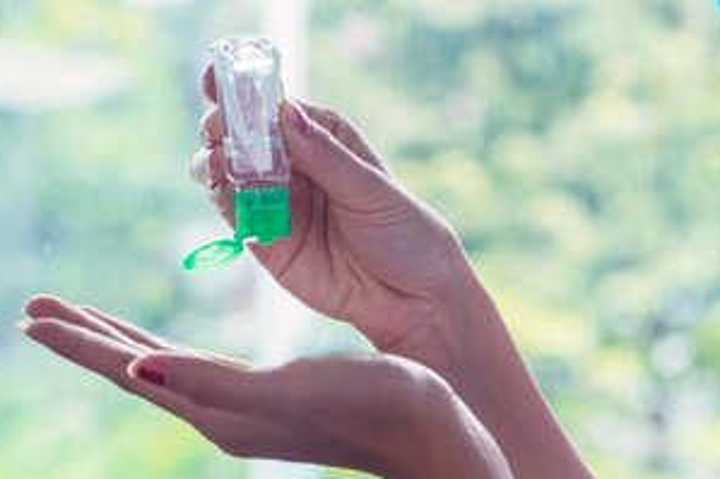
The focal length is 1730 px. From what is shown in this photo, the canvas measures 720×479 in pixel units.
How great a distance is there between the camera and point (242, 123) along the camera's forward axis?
114 centimetres

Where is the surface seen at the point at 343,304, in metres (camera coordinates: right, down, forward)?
(-0.01, 0.05, 1.22)

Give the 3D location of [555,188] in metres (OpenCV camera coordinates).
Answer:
(0.30, -0.08, 2.65)

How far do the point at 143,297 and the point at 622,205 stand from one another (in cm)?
92

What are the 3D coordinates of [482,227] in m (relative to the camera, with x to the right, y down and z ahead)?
(0.19, -0.02, 2.63)

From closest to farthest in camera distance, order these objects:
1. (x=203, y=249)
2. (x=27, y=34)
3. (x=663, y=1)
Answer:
(x=203, y=249)
(x=27, y=34)
(x=663, y=1)

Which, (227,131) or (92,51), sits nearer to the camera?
(227,131)

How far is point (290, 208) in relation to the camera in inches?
46.7

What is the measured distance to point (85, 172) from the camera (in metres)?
1.89

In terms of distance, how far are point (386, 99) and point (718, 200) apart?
1.69ft

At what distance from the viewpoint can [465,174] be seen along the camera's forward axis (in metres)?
2.60

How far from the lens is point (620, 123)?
258cm

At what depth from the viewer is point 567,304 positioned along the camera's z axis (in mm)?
2700

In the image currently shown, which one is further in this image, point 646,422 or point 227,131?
point 646,422

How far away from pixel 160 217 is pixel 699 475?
95 centimetres

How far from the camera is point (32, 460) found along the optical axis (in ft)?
6.28

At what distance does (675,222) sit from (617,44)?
0.30m

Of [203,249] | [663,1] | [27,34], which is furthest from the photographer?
[663,1]

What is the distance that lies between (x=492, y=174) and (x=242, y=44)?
1.48 m

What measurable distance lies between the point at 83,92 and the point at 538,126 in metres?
0.90

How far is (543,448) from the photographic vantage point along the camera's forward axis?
1206mm

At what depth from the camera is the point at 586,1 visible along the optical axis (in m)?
2.50
